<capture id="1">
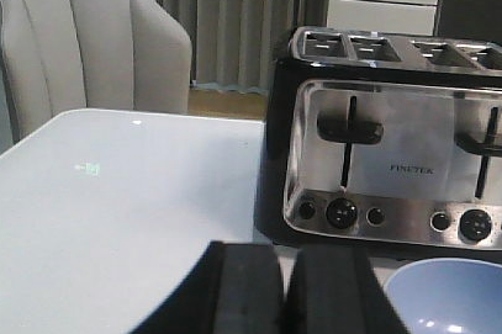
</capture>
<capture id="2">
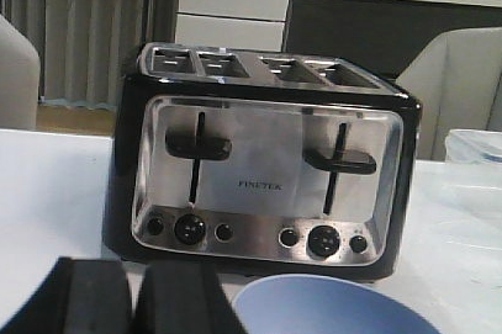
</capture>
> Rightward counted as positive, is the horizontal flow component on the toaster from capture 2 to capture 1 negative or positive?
positive
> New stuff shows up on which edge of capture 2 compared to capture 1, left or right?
right
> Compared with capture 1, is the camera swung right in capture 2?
yes
